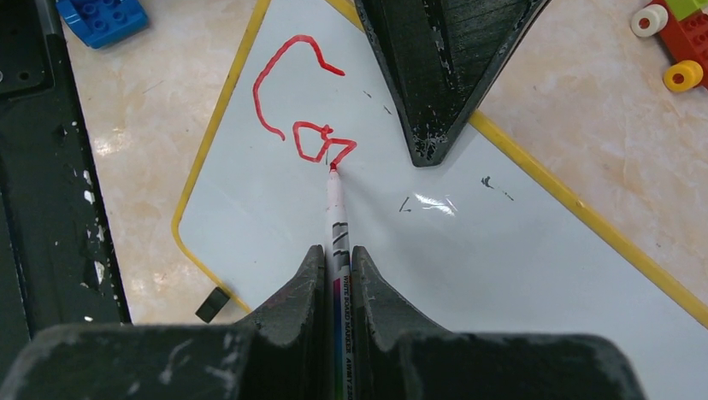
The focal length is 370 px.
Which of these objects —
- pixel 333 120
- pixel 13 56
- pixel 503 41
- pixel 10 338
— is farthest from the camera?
pixel 13 56

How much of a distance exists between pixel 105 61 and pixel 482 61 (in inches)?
12.90

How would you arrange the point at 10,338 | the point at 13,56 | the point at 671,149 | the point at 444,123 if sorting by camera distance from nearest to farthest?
the point at 444,123 < the point at 10,338 < the point at 13,56 < the point at 671,149

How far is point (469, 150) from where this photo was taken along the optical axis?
0.496ft

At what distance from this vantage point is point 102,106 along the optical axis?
309mm

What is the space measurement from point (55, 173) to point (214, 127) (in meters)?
0.18

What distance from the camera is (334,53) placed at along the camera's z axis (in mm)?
166

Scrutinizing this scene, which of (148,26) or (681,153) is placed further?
(681,153)

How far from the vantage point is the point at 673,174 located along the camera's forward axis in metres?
0.36

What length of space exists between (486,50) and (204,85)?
0.27m

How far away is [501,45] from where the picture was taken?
0.12 metres

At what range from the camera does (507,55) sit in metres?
0.12

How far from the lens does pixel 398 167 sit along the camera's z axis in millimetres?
169

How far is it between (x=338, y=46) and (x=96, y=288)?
0.27 meters

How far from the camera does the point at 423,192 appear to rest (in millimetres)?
167

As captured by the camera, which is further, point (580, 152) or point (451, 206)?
point (580, 152)

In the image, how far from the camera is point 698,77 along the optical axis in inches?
13.83

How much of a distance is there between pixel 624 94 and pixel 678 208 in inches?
4.79

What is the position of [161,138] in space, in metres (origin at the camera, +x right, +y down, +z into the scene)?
(-0.163, -0.052, 0.311)

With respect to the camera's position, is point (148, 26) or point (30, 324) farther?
point (148, 26)

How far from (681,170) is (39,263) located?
1.881ft

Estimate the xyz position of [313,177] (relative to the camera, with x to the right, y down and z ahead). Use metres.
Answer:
(-0.021, -0.012, 0.195)

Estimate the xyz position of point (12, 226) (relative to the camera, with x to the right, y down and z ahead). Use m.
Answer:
(-0.265, 0.021, 0.282)
